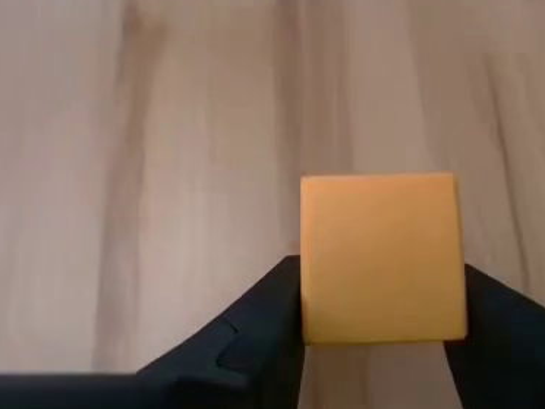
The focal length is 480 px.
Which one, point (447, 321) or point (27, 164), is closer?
point (447, 321)

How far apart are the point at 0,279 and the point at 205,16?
9.5cm

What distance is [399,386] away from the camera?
12.0 cm

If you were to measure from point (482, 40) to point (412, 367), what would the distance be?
0.112 m

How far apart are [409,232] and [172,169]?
0.077 m

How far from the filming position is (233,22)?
0.501 ft

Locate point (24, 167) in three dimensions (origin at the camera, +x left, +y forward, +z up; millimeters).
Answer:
(66, 135, 10)

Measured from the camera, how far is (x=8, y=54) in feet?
0.476

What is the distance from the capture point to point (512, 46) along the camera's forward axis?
0.157 m

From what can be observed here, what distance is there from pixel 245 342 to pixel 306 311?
0.053ft

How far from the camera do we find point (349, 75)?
0.149m

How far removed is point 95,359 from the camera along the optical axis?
0.120m

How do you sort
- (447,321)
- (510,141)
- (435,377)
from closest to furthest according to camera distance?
(447,321) → (435,377) → (510,141)

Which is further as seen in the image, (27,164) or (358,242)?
(27,164)

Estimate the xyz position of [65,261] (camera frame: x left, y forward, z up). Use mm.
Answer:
(52, 127, -15)

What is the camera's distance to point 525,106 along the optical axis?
14.9 cm

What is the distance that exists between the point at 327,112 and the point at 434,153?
0.116 feet

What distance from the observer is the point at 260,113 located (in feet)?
0.470

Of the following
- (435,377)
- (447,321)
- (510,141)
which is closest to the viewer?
(447,321)

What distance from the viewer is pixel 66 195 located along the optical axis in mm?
133

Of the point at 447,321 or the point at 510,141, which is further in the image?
the point at 510,141

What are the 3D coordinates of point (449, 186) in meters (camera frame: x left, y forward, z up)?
(-0.032, 0.083, 0.003)

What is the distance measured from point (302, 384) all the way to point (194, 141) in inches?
2.87
